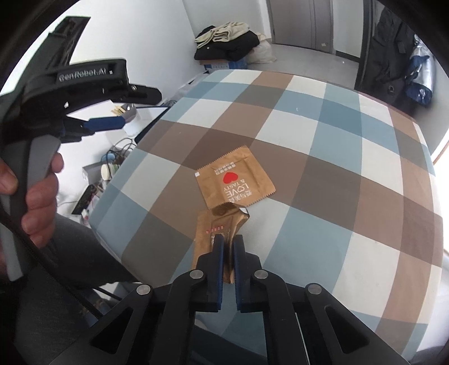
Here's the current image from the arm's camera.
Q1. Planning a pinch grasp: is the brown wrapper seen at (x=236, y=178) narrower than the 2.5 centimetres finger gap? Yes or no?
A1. No.

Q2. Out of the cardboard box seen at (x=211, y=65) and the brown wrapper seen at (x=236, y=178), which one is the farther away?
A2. The cardboard box.

